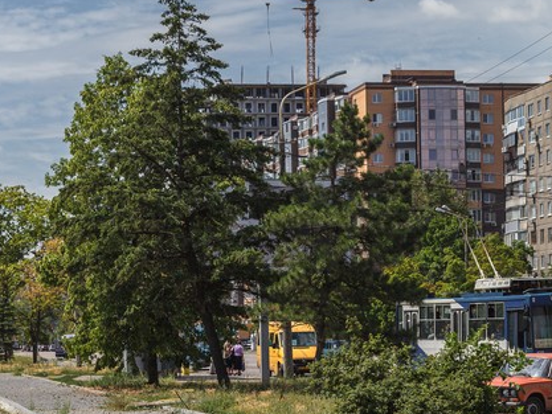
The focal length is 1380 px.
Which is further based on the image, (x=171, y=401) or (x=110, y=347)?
(x=110, y=347)

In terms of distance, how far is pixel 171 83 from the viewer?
1723 inches

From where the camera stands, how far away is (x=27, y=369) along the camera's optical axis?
245 ft

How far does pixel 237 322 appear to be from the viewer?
4669 centimetres

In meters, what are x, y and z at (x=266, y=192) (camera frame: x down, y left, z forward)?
(-0.49, 0.31, 46.35)

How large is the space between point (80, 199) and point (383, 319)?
35.4 ft

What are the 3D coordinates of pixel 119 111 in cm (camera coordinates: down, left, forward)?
(-334, 548, 4851)

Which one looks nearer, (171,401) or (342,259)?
(171,401)

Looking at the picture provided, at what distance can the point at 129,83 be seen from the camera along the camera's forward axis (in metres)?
48.0

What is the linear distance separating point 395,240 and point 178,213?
8.33 m

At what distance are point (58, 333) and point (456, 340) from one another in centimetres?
5745

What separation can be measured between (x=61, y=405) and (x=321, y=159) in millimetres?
15829

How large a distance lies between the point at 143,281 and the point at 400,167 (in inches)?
437

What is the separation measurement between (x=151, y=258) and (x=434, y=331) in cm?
1009

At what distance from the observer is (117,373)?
53537mm

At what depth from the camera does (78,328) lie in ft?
173

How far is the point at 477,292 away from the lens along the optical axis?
1720 inches

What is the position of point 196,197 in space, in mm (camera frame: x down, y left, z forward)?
(-287, 2463, 42841)

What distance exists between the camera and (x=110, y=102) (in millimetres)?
50706

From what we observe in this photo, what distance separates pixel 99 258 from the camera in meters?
43.5
